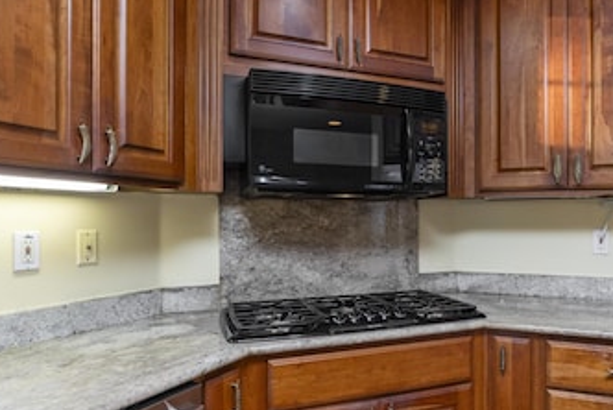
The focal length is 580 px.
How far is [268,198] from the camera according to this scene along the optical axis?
232 cm

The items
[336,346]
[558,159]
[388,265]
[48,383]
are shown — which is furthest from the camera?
[388,265]

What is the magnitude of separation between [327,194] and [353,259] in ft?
1.71

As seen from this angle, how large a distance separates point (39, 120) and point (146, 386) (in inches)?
24.8

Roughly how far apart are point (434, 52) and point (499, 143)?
0.44 meters

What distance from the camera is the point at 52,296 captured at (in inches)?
69.5

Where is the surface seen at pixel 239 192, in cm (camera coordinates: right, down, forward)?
(-25, -4, 229)

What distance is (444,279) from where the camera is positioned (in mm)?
2635

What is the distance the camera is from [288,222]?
7.80 feet

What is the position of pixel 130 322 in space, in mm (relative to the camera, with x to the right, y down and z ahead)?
(-572, 392, 2007)

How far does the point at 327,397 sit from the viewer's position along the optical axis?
68.4 inches

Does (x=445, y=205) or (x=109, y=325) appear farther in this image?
(x=445, y=205)

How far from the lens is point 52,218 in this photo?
1783mm

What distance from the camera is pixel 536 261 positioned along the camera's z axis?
2.48 m

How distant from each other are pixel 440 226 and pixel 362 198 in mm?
586

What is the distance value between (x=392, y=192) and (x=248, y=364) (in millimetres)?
817

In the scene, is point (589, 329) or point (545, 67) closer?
point (589, 329)

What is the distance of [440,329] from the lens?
1881 millimetres

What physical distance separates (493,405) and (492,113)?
3.67 feet

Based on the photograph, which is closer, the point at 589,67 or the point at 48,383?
the point at 48,383

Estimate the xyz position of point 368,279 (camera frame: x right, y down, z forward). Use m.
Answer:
(0.28, 0.33, 2.49)

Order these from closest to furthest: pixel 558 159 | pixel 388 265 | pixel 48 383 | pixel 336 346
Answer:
pixel 48 383 < pixel 336 346 < pixel 558 159 < pixel 388 265

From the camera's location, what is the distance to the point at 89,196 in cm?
191
